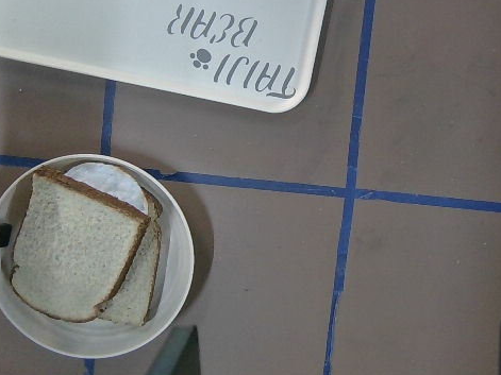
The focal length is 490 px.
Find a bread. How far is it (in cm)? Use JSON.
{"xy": [79, 238], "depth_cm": 45.1}
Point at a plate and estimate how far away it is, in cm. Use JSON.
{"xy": [96, 339], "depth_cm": 49.3}
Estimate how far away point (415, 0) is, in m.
0.481
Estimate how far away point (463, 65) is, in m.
0.487
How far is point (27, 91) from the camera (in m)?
0.483
